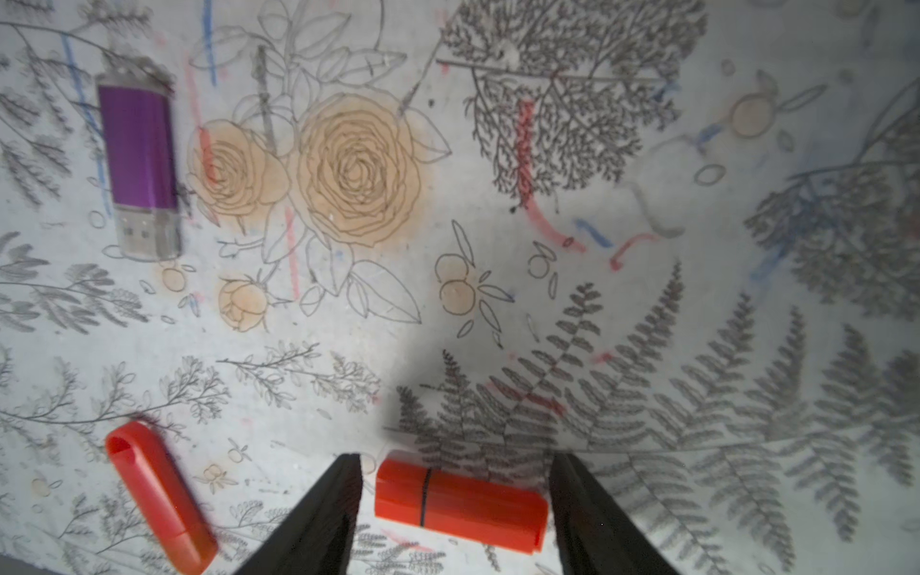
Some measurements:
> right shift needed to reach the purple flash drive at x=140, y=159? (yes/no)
no
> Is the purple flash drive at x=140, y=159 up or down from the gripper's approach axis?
up
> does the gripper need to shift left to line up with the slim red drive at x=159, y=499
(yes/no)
yes
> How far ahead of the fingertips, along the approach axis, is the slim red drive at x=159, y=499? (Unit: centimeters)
1.3
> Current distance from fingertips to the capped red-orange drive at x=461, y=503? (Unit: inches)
0.6
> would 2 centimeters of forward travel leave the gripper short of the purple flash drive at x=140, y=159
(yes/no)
yes
